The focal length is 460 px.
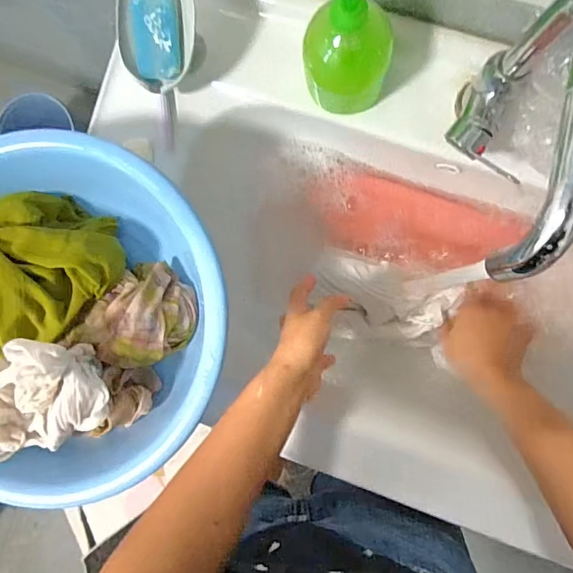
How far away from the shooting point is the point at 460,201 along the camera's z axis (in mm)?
560

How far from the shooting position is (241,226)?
570 mm

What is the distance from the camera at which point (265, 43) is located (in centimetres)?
49.3

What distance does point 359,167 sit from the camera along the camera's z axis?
555 millimetres

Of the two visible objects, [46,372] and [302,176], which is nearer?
[46,372]

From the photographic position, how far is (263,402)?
1.246 ft

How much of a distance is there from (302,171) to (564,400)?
402 mm

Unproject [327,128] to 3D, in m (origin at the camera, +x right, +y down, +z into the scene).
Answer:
(0.048, -0.188, 0.539)

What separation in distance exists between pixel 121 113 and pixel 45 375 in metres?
0.286

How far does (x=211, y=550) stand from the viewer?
12.43 inches

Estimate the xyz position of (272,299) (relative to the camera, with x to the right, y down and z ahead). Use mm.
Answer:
(-19, 17, 590)

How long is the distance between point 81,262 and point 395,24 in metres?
0.386

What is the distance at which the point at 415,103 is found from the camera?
19.01 inches

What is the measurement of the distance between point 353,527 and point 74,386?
0.299m

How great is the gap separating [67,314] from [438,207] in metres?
0.436

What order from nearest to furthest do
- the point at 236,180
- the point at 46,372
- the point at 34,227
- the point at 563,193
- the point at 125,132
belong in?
1. the point at 563,193
2. the point at 46,372
3. the point at 34,227
4. the point at 125,132
5. the point at 236,180

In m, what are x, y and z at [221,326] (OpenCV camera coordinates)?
(-0.059, 0.035, 0.409)

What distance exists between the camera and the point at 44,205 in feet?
1.517

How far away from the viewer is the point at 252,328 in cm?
58.7

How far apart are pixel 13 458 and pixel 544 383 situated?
578 millimetres

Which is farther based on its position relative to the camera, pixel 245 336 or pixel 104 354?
pixel 245 336

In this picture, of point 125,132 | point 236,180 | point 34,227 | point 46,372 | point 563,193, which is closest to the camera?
point 563,193
